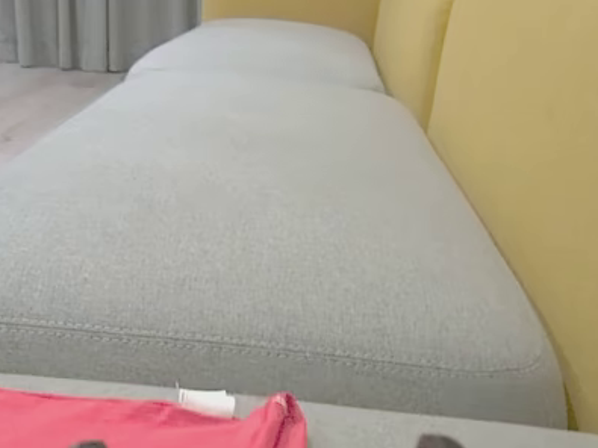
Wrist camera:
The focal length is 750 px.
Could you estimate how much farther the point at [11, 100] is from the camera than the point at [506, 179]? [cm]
194.1 centimetres.
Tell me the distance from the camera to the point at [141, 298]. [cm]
53.8 centimetres.
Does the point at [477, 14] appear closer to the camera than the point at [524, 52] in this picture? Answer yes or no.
No.
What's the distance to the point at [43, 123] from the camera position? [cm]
252.4 centimetres.
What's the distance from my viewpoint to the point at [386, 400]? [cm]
51.2 centimetres.
